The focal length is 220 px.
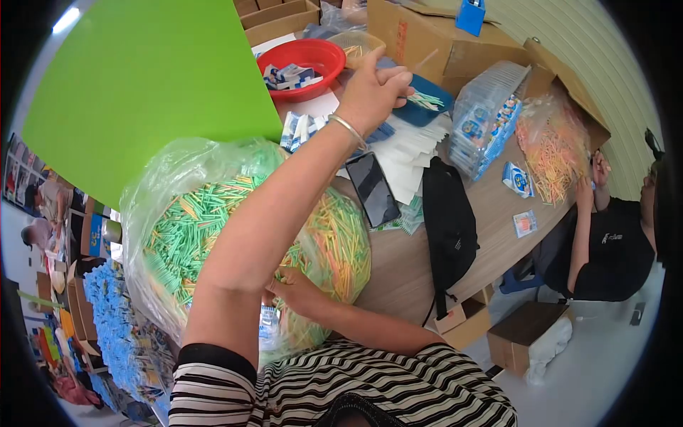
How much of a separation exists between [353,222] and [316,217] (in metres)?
0.081

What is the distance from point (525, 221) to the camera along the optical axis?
463 mm

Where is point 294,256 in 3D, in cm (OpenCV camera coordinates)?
(-8.6, 8.9, 43.2)

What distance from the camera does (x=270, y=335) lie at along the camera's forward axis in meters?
0.376

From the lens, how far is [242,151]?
17.42 inches

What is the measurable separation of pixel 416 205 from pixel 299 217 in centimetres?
33.9

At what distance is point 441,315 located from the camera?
435 millimetres

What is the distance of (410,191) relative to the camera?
47.8 centimetres

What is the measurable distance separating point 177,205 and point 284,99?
1.369 ft

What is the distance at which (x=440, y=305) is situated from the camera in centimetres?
42.9

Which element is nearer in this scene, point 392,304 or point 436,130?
point 392,304

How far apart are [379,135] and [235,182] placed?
1.111 feet

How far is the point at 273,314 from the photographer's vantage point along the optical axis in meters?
0.384

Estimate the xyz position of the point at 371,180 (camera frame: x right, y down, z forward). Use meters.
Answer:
(0.115, -0.109, 0.729)

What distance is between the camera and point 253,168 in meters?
0.421

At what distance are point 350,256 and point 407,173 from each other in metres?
0.226

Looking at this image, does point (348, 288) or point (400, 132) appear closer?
point (348, 288)

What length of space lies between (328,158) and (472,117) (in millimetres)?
416

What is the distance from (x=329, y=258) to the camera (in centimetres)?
41.0

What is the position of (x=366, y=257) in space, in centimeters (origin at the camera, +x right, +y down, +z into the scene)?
(6.2, 9.6, 45.7)

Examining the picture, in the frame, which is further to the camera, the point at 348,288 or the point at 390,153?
the point at 390,153
